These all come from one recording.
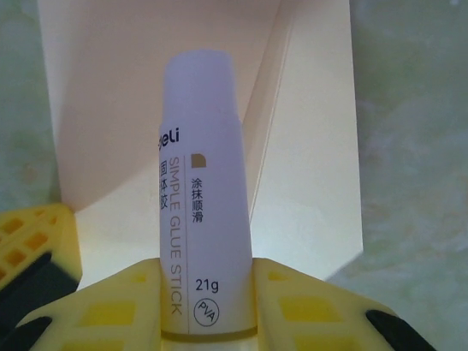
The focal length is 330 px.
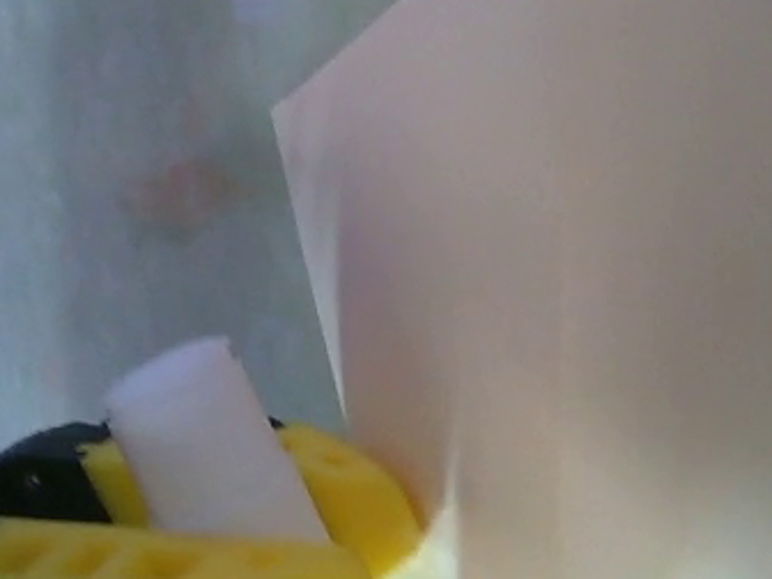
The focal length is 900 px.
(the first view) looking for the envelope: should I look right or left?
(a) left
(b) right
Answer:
(a) left
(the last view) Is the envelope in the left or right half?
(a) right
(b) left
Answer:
(a) right
